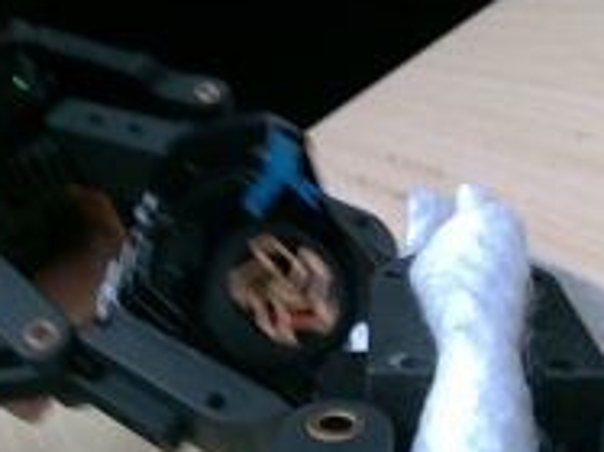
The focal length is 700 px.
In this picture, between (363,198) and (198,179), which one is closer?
(198,179)

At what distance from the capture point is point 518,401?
7.4 centimetres

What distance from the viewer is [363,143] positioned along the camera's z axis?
0.473m

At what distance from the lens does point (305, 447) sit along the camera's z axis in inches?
2.54

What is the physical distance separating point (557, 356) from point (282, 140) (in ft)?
0.286

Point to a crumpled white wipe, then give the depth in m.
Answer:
(476,408), 0.073 m

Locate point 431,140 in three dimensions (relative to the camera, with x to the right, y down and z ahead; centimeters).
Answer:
(8.0, -5.3, 42.9)

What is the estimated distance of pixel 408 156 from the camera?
1.400 feet

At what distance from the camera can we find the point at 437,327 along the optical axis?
0.275ft

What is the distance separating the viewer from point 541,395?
0.075m

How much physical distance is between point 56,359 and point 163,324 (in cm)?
1.9

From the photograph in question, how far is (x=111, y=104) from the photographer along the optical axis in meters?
0.179

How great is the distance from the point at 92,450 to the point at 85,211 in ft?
0.624

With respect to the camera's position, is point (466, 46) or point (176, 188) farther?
point (466, 46)

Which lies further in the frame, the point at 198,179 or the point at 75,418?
the point at 75,418

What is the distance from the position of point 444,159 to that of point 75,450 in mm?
245

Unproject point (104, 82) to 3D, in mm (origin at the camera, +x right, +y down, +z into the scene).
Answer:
(-47, -34, 178)

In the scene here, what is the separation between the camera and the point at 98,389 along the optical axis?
12.8 cm
